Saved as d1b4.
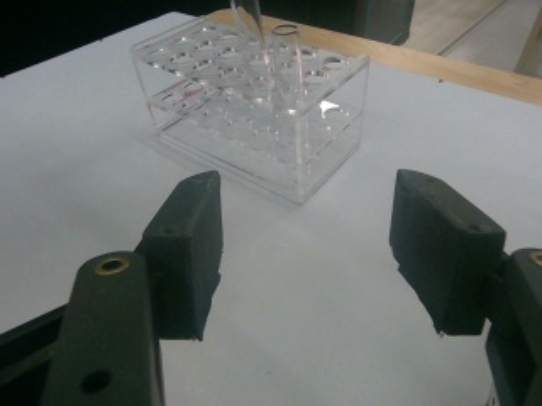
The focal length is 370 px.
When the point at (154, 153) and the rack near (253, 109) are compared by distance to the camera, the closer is the rack near (253, 109).
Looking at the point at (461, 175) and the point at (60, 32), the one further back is the point at (60, 32).
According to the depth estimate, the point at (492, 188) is 24.7 cm from the camera.
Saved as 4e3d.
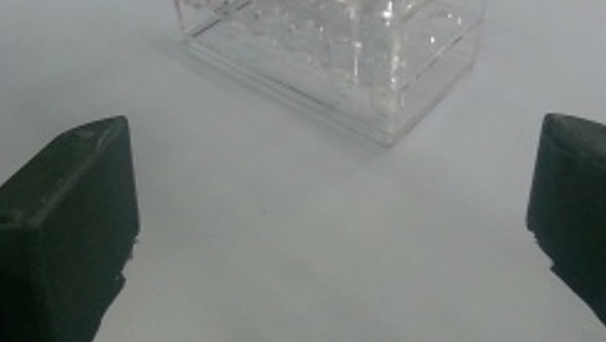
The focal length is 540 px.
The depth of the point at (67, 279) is 7.3 cm.
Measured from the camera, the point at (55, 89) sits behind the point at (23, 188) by 22.7 cm.
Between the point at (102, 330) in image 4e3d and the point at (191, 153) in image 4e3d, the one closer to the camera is the point at (102, 330) in image 4e3d.
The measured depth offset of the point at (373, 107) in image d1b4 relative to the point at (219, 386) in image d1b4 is 16.1 cm.
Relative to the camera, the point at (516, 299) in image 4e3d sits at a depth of 20.1 cm.
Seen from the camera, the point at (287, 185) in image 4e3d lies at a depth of 24.4 cm.
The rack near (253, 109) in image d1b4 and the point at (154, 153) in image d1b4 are 11.4 cm apart.
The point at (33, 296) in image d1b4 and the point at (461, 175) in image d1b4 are 28.5 cm apart.
